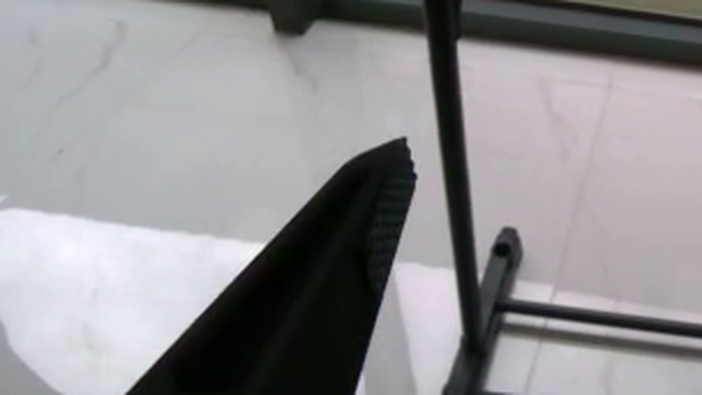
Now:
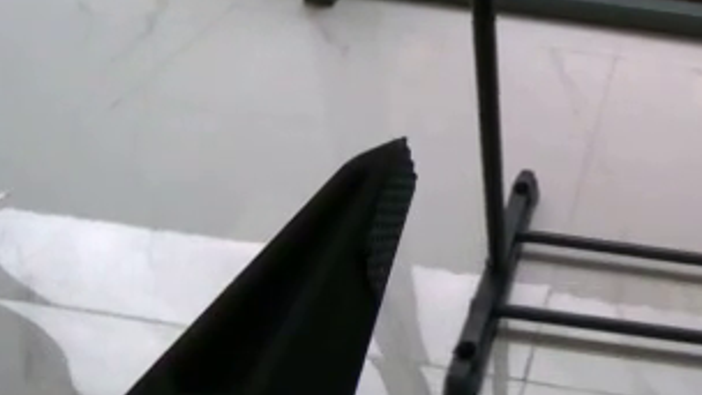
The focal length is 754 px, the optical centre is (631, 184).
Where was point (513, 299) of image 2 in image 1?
[491, 383]
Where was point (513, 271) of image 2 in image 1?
[492, 348]
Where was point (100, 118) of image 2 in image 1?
[42, 170]
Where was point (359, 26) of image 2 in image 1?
[332, 57]
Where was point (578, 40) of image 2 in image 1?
[569, 69]
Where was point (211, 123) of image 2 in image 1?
[164, 173]
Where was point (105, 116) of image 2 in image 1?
[48, 167]
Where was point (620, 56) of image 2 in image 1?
[614, 88]
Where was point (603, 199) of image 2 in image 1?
[594, 257]
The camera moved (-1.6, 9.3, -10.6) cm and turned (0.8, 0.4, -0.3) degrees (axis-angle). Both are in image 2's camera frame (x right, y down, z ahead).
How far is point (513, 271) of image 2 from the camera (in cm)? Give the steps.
Same point in image 1: (492, 348)
Lens distortion: small
With the camera's turn undone = (492, 348) rotated by (-0.8, -0.4, 0.3) degrees = (485, 359)
Disparity in y = 359 - 271 = 88 px
Pixels from centre = 359 - 184 = 175 px
Depth = (focal length * move down - pixels from centre * move ahead) / disparity = (754 * 9.3 - 175 * (-10.6)) / 88 = (7012.2 - (-1855)) / 88 = 8867.2 / 88 = 100.8 cm
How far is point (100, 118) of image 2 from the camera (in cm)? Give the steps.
Same point in image 1: (42, 170)
Lens distortion: small
With the camera's turn undone = (42, 170) rotated by (-0.8, -0.4, 0.3) degrees = (34, 177)
Disparity in x = 34 - 100 = -66 px
Pixels from centre = 34 - 631 = -597 px
Depth = (focal length * move right - pixels from centre * move ahead) / disparity = (754 * (-1.6) - (-597) * (-10.6)) / (-66) = (-1206.4 - 6328.2) / (-66) = -7534.6 / (-66) = 114.2 cm
